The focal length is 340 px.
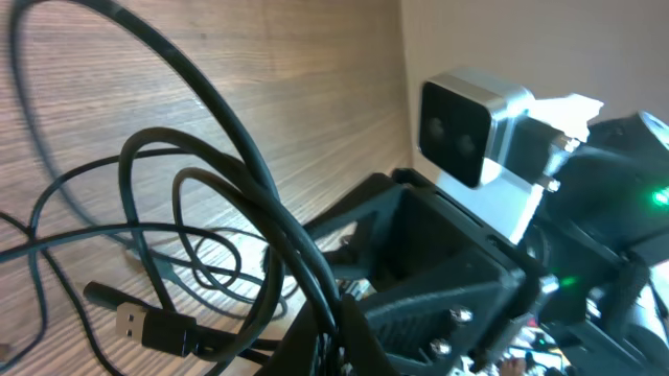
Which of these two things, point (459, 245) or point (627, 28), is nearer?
point (459, 245)

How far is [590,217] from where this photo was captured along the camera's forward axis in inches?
7.12

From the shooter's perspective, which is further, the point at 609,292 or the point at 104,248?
the point at 104,248

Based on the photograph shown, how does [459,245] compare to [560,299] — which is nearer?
[459,245]

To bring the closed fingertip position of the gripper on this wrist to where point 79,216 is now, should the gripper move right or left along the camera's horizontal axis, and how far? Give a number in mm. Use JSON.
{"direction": "left", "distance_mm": 182}

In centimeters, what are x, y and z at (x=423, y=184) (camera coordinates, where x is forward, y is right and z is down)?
(18.5, 4.8, -0.3)

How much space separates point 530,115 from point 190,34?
0.296 metres

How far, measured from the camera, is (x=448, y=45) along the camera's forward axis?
0.723m

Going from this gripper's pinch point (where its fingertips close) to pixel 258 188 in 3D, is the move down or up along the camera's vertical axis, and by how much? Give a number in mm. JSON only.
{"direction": "up", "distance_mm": 34}

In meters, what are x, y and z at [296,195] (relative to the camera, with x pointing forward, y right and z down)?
(0.457, -0.052, 0.009)

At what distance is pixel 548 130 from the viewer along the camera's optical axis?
125mm

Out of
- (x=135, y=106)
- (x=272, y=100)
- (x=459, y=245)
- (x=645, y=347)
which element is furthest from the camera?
(x=272, y=100)

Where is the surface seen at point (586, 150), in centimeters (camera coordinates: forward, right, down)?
(17.4, 13.1, -2.0)

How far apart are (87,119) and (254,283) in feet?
0.785

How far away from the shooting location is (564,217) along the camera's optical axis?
0.622ft

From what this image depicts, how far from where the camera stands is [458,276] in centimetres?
13.0

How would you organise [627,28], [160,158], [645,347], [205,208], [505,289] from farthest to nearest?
[627,28], [205,208], [160,158], [645,347], [505,289]

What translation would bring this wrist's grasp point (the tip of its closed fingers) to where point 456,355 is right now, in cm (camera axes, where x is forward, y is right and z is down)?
(5.0, 5.3, 3.8)

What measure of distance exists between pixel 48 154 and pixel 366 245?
0.218 m

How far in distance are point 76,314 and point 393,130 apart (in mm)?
630

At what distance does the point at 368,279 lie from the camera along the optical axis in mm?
196

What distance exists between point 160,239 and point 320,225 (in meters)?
0.203

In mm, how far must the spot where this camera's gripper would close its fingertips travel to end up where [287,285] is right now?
376

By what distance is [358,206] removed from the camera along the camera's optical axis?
0.164 meters

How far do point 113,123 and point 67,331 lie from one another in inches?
6.04

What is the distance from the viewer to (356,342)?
6.5 centimetres

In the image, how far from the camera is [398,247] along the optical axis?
0.182 metres
